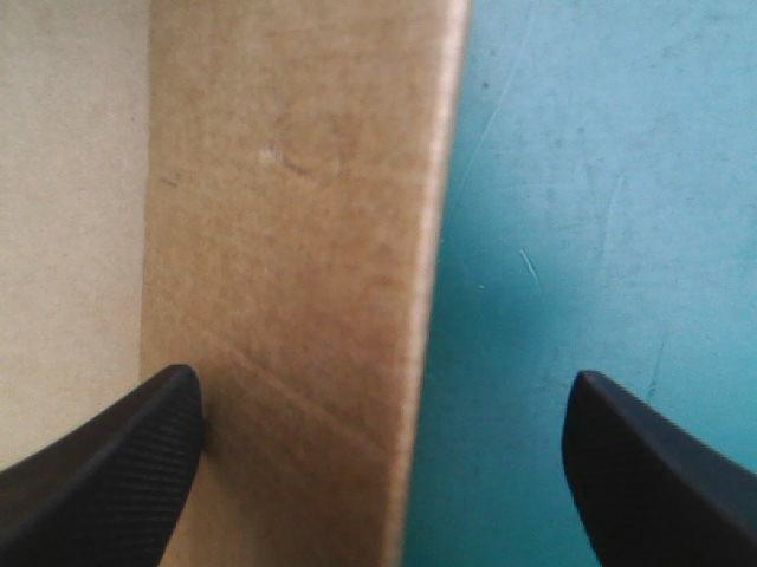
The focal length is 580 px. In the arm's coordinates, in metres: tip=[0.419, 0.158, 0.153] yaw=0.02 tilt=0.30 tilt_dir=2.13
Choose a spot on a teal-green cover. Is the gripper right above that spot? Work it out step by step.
Teal-green cover: pixel (600, 229)
Spot straight below the gripper: (383, 409)
Error right in the image: about 0.056 m
Error up in the image: about 0.035 m
Image right, in the arm's axes = (cos(yaw), sin(yaw)) = (cos(0.02), sin(0.02)) = (1.000, 0.020)
Image up, in the arm's axes = (-sin(yaw), cos(yaw)) = (-0.020, 1.000)
Move = error right * image right + error up * image up = 0.056 * (1.000, 0.020) + 0.035 * (-0.020, 1.000) = (0.055, 0.036) m
Target = tip + move = (0.419, 0.158) + (0.055, 0.036) = (0.474, 0.194) m
Distance to move = sqrt(0.055^2 + 0.036^2) = 0.066 m
Lined up (within 0.02 m)? 0.066 >= 0.02, so no
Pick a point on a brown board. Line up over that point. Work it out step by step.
Brown board: pixel (301, 112)
Spot straight below the gripper: (383, 409)
Error right in the image: about -0.013 m
Error up in the image: about 0.058 m
Image right, in the arm's axes = (cos(yaw), sin(yaw)) = (cos(0.02), sin(0.02)) = (1.000, 0.020)
Image up, in the arm's axes = (-sin(yaw), cos(yaw)) = (-0.020, 1.000)
Move = error right * image right + error up * image up = -0.013 * (1.000, 0.020) + 0.058 * (-0.020, 1.000) = (-0.014, 0.058) m
Target = tip + move = (0.419, 0.158) + (-0.014, 0.058) = (0.405, 0.216) m
Distance to move = sqrt((-0.014)^2 + 0.058^2) = 0.060 m
Lined up before the move (within 0.02 m)? 0.060 >= 0.02, so no
